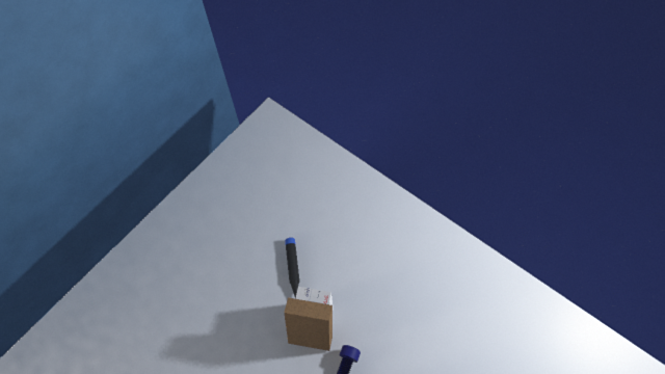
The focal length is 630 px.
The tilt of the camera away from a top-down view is 28°.
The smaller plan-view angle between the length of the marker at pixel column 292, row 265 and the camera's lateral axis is 82°.
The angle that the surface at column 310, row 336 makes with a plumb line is 11°.
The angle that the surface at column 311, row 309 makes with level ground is 11°.
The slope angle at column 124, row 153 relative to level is 90°.
